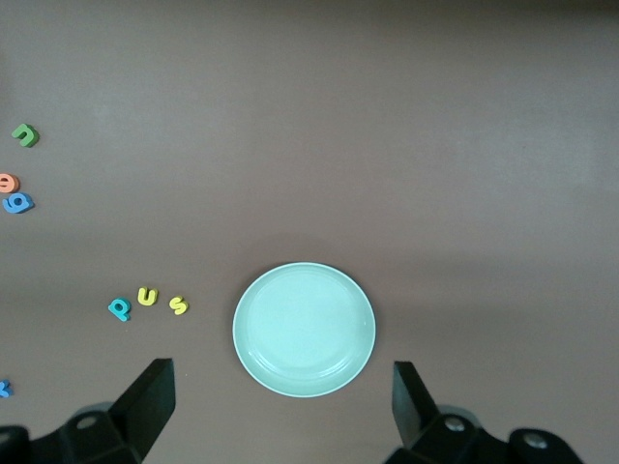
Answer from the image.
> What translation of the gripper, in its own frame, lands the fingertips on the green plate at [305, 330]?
Right by 0.5 centimeters; down by 12.2 centimeters; forward by 36.3 centimeters.
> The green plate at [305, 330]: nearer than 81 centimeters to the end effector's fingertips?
Yes.
